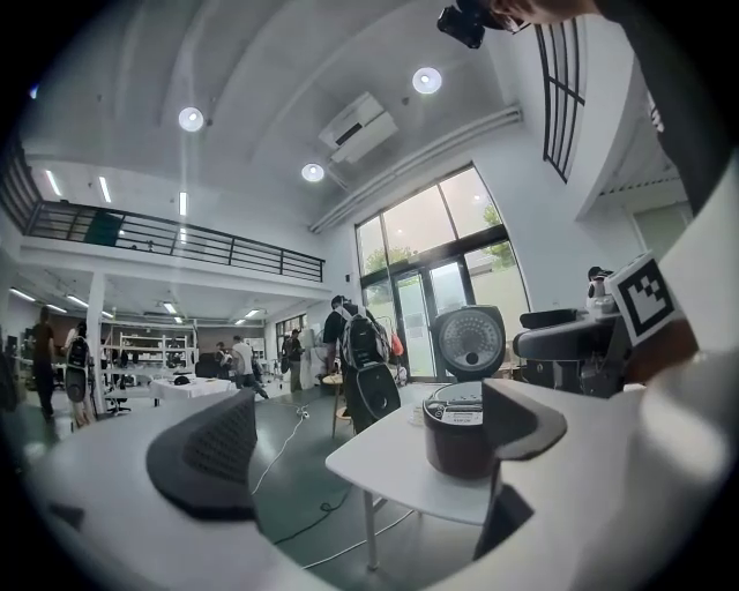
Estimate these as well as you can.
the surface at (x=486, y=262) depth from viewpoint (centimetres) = 283.2
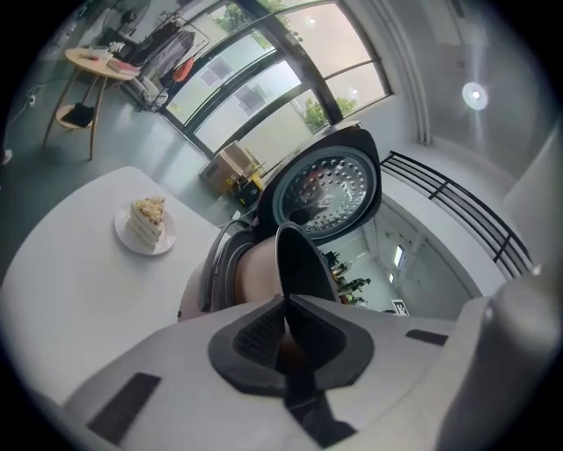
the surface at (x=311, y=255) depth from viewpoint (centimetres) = 27.9
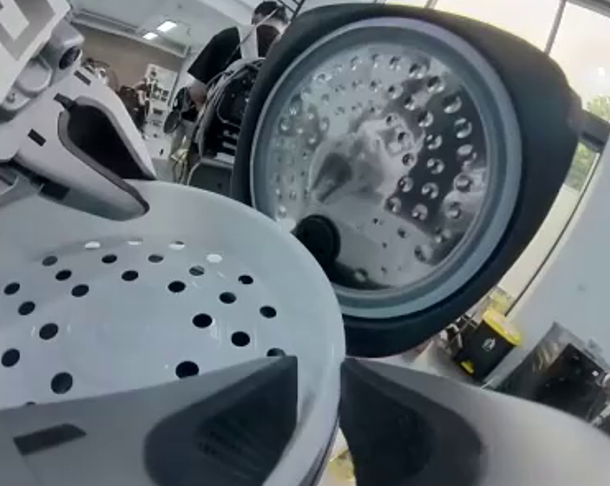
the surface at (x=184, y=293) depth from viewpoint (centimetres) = 15.5
